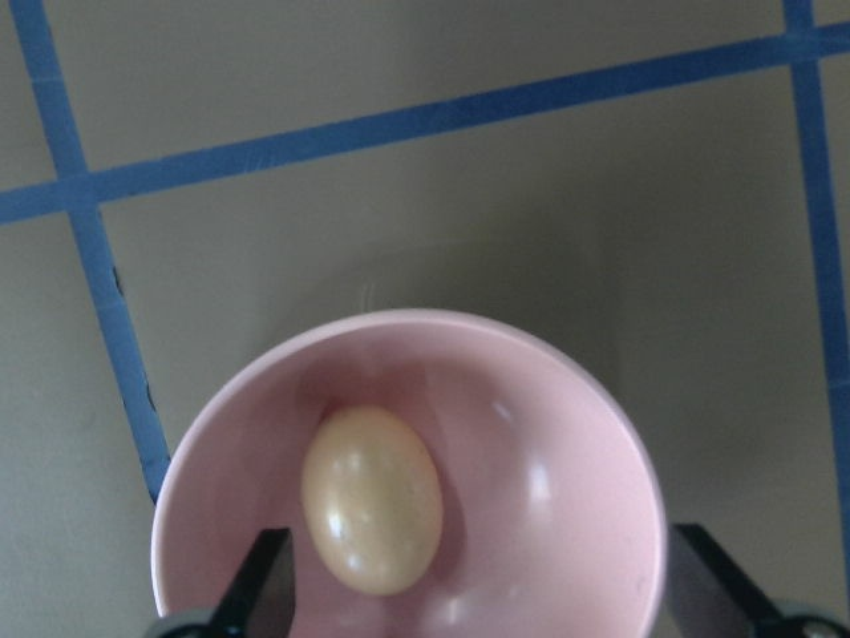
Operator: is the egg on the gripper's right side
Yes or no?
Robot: No
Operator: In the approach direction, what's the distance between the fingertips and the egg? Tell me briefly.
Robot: The egg: 1 inch.
